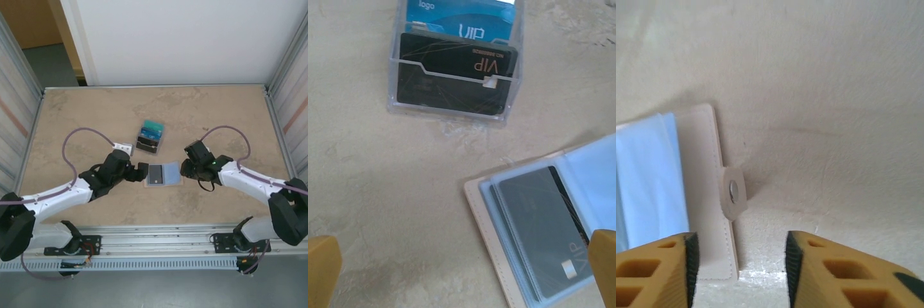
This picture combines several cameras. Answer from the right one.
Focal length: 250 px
am i left of the card holder at column 646, row 173
Options: No | Yes
No
Along the approach direction, how far must the gripper still advance to reach the card holder at column 646, row 173?
Options: 4.3 centimeters | 6.9 centimeters | 17.1 centimeters | 10.8 centimeters
6.9 centimeters
